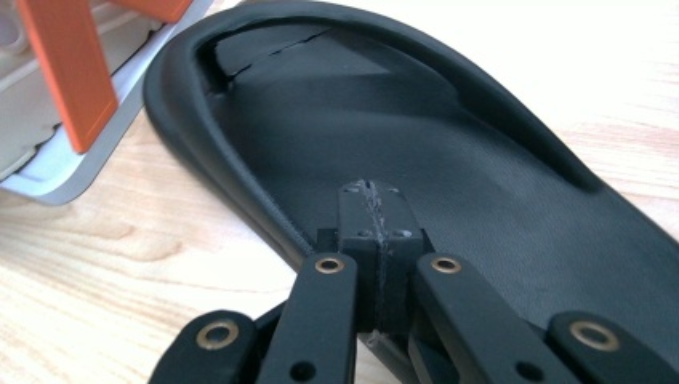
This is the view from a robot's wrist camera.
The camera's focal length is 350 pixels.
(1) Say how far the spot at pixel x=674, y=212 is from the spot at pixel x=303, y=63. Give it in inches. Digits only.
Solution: 6.9
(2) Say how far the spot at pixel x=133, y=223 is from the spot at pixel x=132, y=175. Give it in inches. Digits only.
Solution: 1.3
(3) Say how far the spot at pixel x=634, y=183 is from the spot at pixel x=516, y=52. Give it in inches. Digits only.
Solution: 3.3
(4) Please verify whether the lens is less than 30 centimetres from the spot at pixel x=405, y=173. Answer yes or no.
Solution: Yes.
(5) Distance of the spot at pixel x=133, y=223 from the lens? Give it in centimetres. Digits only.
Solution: 18.5
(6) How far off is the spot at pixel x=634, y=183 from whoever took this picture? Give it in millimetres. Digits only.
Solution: 135
